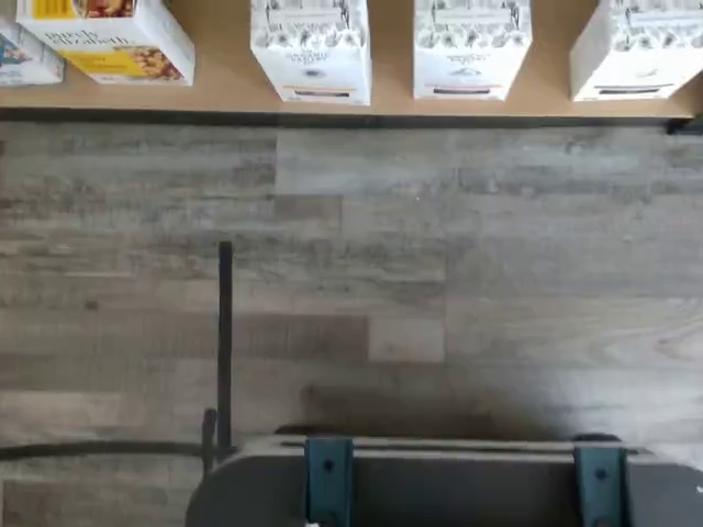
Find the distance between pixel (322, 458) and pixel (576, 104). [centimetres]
56.8 cm
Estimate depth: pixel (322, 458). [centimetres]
57.5 cm
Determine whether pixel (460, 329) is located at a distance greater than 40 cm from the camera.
yes
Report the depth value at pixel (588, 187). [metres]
0.922 m
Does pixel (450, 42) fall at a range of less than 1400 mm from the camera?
yes
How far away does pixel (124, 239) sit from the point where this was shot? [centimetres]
96.8 cm
